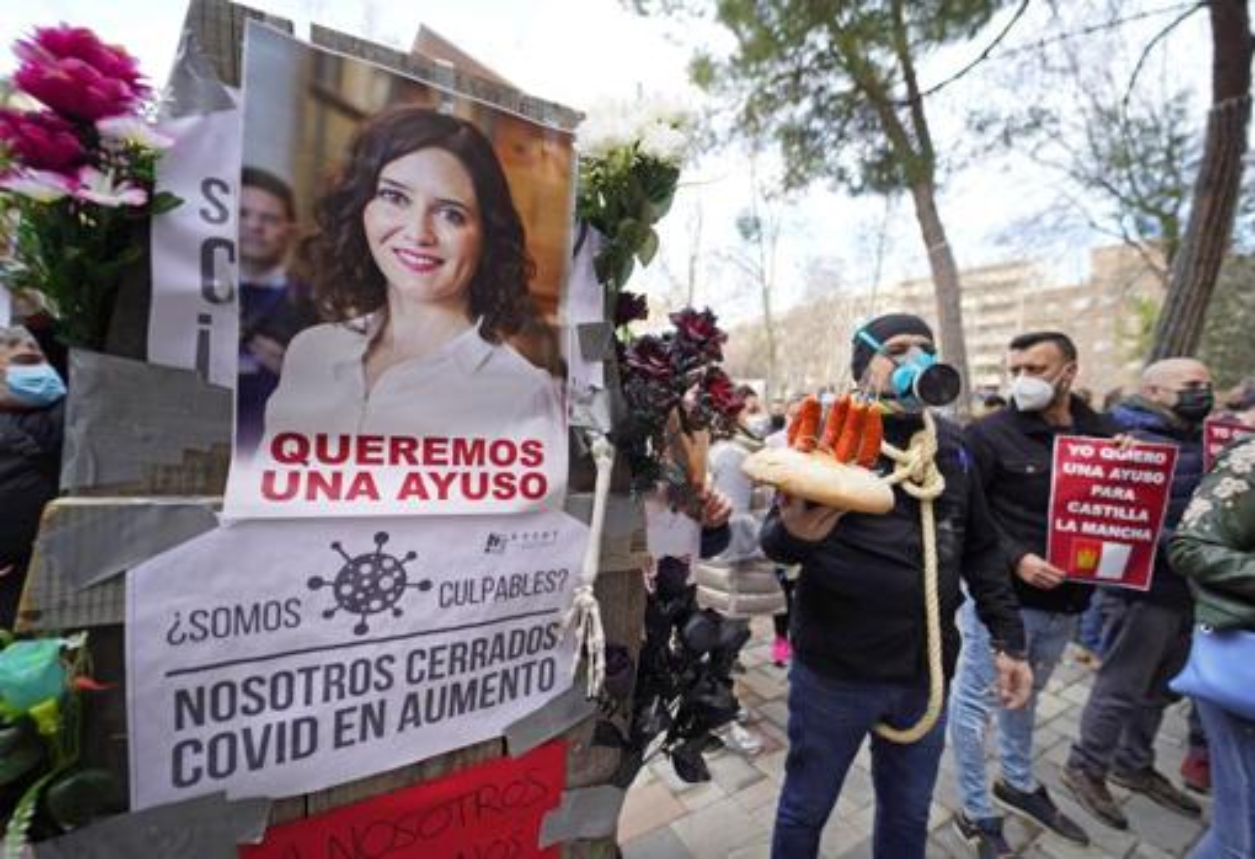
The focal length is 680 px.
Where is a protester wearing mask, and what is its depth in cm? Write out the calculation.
Location: (1034, 584)
Edge pixels: (995, 855), (1044, 333)
Size in pixels = √((1044 - 995)² + (855 - 333)²) = 524 px
True size ≈ 173.0 cm
Depth = focal length · true size / size in pixels = 680 · 173.0 / 524 = 224.5 cm
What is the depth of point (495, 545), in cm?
120.3
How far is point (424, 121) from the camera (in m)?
1.09
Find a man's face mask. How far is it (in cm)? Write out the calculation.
Location: (919, 377)
Edge pixels: (860, 338), (953, 399)
Size in pixels = √((953 - 860)² + (399 - 338)²) = 111 px
True size ≈ 24.4 cm
Depth = focal length · true size / size in pixels = 680 · 24.4 / 111 = 149.5 cm
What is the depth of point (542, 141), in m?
1.21
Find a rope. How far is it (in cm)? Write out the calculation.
Location: (924, 491)
Edge pixels: (924, 414), (924, 734)
Size in pixels = 734 - 414 = 320 px
True size ≈ 73.1 cm
Depth = focal length · true size / size in pixels = 680 · 73.1 / 320 = 155.3 cm
